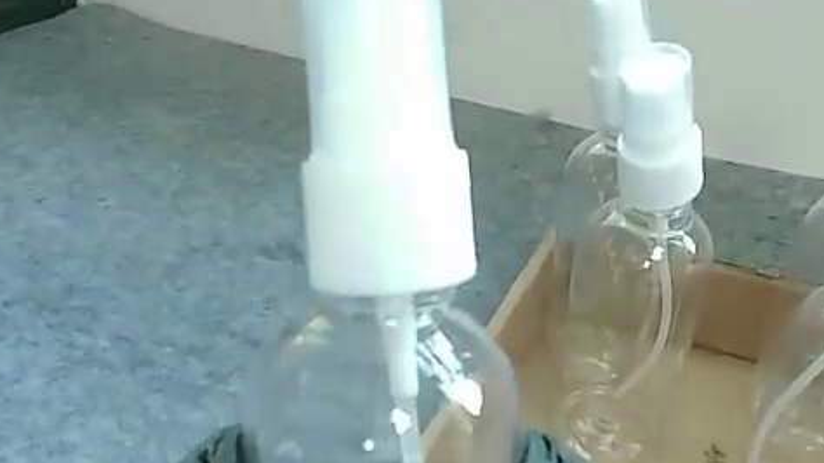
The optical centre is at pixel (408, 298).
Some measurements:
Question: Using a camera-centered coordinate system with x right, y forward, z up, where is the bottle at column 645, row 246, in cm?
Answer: (6.9, 22.7, 1.5)

